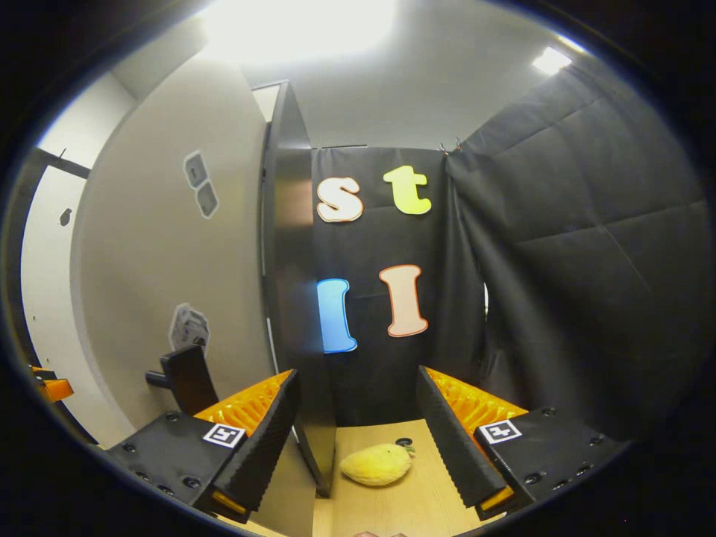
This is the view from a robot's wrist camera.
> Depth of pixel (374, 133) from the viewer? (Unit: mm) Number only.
1100
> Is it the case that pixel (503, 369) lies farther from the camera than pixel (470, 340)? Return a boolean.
false
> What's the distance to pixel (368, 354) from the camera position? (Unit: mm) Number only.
815
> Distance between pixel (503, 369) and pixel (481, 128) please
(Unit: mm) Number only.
1122
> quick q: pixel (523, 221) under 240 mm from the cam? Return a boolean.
false
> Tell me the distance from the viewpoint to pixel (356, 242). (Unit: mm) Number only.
891
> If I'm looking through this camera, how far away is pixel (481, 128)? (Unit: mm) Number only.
752
